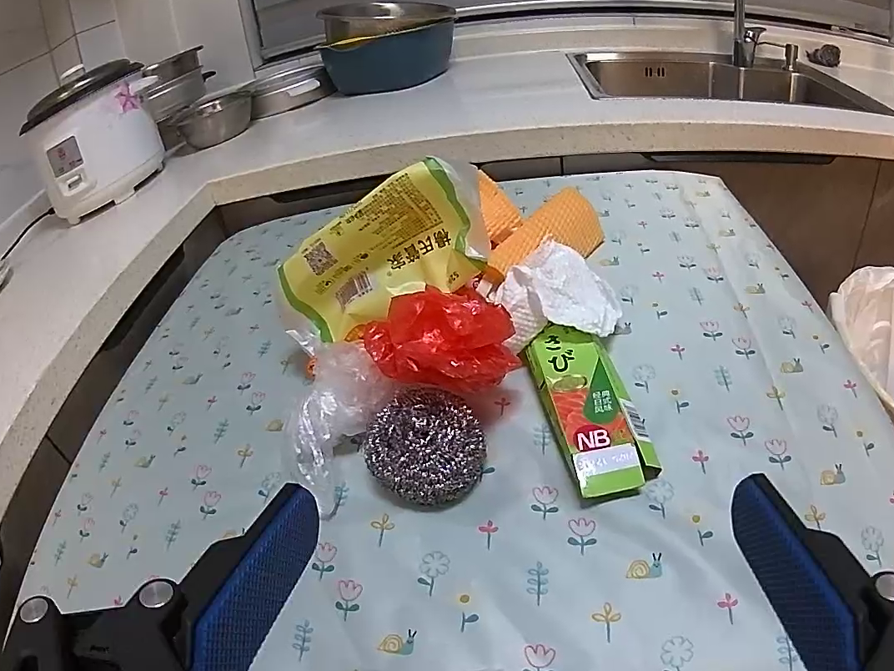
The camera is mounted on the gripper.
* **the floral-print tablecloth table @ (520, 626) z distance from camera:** 23 centimeters
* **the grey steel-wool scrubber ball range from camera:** 28 centimeters
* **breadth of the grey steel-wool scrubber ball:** 7 centimeters
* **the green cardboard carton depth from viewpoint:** 31 centimeters
